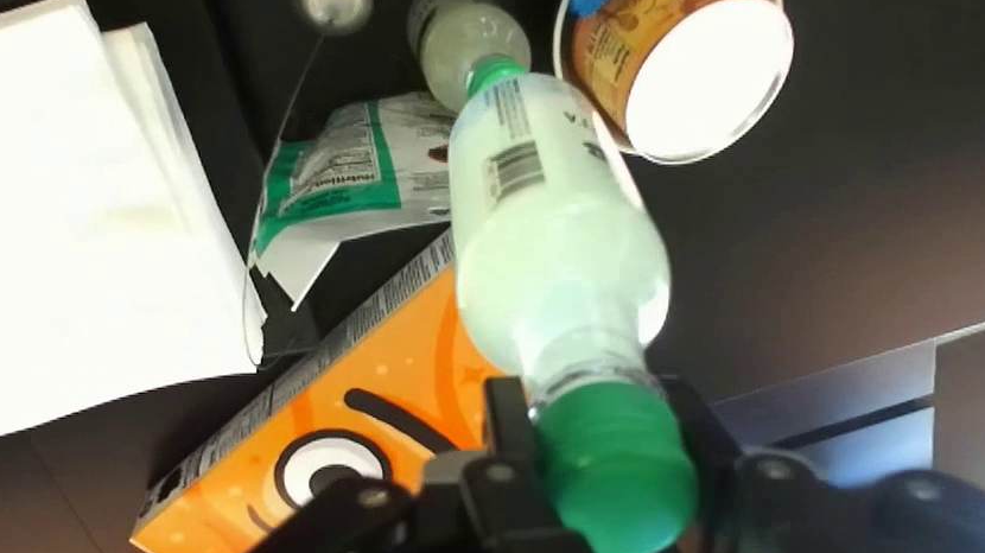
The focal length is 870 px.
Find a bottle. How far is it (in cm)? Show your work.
Position in the image: (463, 29)
Edge pixels: (421, 62), (503, 10)
Span in pixels = √((503 - 421)² + (62 - 10)²) = 97 px
True span ≈ 4.2 cm
Depth = focal length · true span / span in pixels = 870 · 4.2 / 97 = 37.7 cm
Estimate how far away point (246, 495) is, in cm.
53.8
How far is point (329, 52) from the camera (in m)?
0.466
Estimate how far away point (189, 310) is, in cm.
43.5
